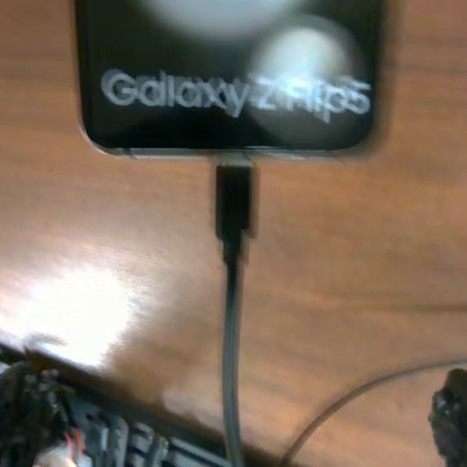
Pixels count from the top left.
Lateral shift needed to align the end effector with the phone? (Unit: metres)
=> 0.007 meters to the left
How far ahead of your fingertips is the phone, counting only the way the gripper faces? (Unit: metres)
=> 0.028 meters
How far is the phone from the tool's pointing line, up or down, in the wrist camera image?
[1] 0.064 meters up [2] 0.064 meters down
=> 1
